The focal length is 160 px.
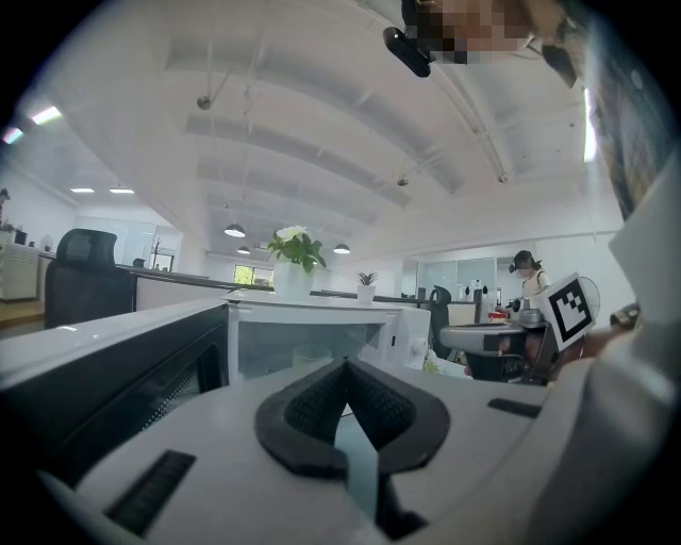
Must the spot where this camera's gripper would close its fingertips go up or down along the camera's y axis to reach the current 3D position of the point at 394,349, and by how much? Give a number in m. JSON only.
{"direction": "down", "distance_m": 0.119}

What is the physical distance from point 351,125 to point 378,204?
2390 mm

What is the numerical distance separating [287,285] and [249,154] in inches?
154.15

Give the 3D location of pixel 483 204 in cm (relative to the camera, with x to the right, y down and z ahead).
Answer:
(289.0, -143.7, 252.9)

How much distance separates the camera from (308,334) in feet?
1.709

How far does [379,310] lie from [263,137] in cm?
369.8

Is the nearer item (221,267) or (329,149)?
(329,149)

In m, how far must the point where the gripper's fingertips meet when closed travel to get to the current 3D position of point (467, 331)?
0.133

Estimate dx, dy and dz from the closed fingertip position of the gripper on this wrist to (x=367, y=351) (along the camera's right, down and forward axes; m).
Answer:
(0.052, 0.134, 0.256)

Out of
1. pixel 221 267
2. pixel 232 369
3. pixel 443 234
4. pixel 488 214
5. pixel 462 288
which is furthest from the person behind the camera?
pixel 221 267

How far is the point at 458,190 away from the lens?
292.2 centimetres

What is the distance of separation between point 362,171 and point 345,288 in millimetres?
3919

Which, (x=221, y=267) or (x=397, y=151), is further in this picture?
(x=221, y=267)

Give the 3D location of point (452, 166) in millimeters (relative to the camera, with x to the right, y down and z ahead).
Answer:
(2109, -2080, 2391)

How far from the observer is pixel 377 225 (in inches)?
200.94

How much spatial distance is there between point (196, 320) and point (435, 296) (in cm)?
146.1

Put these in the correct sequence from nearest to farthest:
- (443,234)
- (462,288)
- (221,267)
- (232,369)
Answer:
(232,369), (443,234), (462,288), (221,267)

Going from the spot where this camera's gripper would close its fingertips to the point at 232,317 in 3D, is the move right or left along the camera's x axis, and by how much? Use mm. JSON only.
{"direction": "left", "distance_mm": 160}

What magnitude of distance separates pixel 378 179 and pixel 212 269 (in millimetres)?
5784

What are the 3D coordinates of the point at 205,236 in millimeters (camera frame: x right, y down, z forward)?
(-4415, -1221, 4201)

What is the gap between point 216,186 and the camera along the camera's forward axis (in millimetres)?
3198

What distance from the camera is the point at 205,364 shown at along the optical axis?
4.94 inches

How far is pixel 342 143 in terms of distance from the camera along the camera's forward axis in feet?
8.192

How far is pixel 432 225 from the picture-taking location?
359.4cm

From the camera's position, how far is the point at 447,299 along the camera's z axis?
1.247 meters

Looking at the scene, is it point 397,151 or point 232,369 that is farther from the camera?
point 397,151

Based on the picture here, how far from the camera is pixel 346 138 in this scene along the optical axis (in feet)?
7.826
